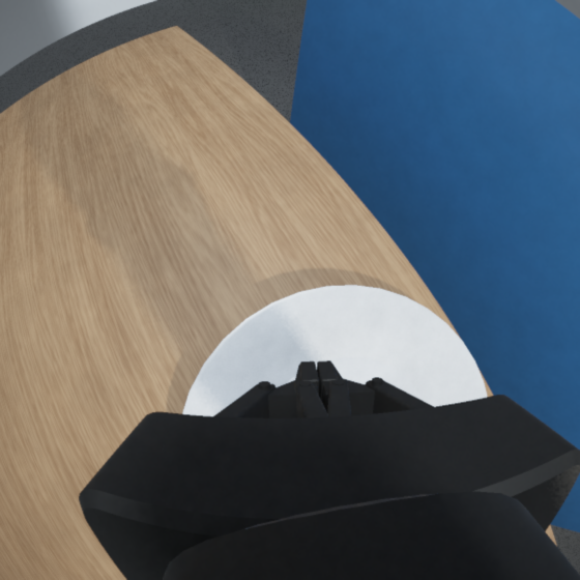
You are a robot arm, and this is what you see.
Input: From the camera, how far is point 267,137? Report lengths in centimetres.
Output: 31.4 centimetres
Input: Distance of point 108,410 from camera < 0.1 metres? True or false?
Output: false
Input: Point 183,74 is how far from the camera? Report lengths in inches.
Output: 14.0 inches
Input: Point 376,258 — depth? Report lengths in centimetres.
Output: 27.3 centimetres
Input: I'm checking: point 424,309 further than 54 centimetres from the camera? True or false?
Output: false
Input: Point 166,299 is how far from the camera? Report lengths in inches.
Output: 9.5 inches
